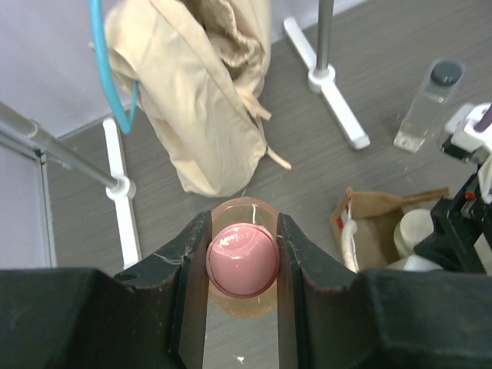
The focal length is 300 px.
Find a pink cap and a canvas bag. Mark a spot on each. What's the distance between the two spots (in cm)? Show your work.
Pink cap: at (243, 257), depth ~ 11.4 cm
Canvas bag: at (201, 77), depth ~ 33.3 cm
Offset across the image ~ 15.5 cm
Depth offset = 33.3 - 11.4 = 21.9 cm
Distance = sqrt(offset across the image**2 + depth offset**2) = sqrt(15.5**2 + 21.9**2) = 26.8 cm
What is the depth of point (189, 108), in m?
0.328
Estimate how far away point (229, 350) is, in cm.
51.1
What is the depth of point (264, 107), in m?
0.660
